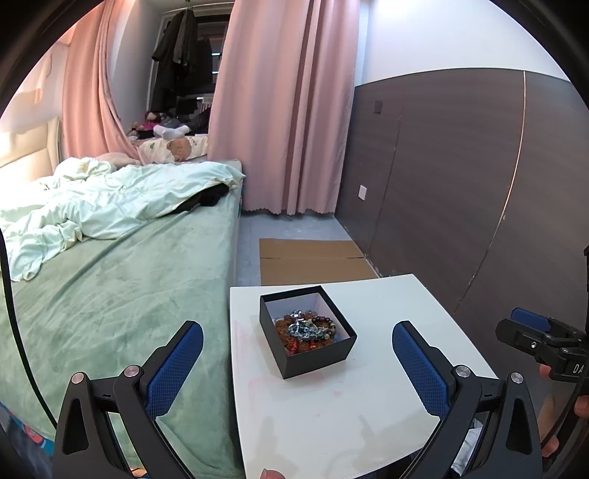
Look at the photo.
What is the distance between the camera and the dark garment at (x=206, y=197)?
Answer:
76.3 cm
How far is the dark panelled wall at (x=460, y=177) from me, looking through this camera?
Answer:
66.9 cm
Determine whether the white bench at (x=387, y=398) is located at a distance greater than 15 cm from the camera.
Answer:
yes
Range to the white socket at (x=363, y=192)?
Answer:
146.5 cm
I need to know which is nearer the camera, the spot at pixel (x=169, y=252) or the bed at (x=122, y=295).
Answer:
the bed at (x=122, y=295)
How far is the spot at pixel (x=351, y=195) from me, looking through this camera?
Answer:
163.2 cm
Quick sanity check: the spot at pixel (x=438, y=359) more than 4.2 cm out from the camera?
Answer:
yes
